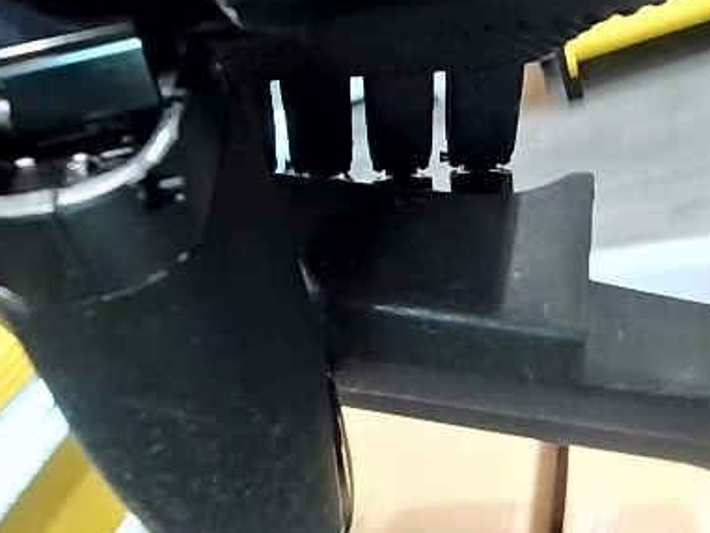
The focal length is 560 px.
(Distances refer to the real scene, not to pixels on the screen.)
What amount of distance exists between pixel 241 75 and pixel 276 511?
58mm

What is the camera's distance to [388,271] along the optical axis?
8.8 centimetres

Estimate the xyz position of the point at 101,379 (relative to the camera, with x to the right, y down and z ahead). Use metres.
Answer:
(-0.027, 0.012, 0.061)

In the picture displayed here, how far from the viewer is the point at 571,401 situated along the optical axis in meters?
0.08

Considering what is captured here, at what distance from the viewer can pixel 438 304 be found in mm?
83

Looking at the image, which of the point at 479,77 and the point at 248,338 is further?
the point at 479,77

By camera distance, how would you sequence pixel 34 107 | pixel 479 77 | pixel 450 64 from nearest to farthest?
pixel 34 107 → pixel 450 64 → pixel 479 77

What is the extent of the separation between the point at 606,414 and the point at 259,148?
0.06m

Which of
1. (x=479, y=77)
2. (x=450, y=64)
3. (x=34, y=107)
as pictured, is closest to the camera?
(x=34, y=107)

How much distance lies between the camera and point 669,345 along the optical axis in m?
0.09

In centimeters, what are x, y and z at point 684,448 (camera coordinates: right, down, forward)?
(4.9, 2.7, 8.8)

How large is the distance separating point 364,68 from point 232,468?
55 millimetres

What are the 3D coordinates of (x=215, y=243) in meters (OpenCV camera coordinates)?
(-0.014, -0.003, 0.057)

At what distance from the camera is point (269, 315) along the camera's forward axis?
6.5 centimetres

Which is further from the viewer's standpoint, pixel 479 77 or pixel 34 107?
pixel 479 77

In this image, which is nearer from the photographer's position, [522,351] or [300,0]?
[300,0]

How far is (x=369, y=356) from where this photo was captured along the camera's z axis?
0.08 meters

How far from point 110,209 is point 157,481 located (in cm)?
3.7

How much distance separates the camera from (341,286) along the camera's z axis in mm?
85

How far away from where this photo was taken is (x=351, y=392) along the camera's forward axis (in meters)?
0.09

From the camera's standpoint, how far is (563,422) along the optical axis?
87 mm

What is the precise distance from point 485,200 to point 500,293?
0.03m
